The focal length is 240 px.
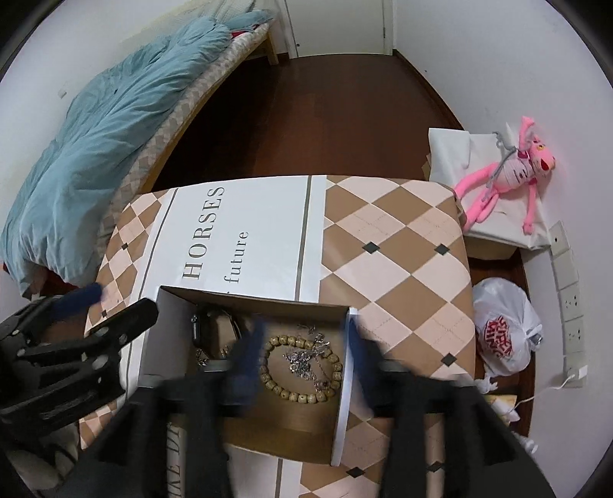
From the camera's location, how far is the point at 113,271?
0.30m

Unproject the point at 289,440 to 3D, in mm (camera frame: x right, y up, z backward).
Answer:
(-13, -152, -158)

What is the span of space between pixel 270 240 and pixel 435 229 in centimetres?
19.5

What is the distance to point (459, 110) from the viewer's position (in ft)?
2.59

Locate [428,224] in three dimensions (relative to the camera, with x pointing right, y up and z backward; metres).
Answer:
(0.146, 0.043, -0.250)

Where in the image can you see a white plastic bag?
(505,333)

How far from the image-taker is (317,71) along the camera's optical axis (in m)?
1.35

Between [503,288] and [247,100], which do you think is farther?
[247,100]

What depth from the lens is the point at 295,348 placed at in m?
0.22

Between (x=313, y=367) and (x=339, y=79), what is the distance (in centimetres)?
171.4

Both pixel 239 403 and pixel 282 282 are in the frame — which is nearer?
pixel 239 403

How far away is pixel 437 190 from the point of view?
0.27m

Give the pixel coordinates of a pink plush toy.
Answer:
(509, 172)

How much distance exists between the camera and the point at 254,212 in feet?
0.97

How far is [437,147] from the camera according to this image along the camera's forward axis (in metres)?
0.62

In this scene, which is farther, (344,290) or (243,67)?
(243,67)

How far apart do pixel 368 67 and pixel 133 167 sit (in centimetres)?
179.1

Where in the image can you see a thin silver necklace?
[306, 355]

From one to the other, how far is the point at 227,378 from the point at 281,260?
19.0cm

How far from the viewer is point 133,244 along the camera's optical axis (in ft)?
1.03
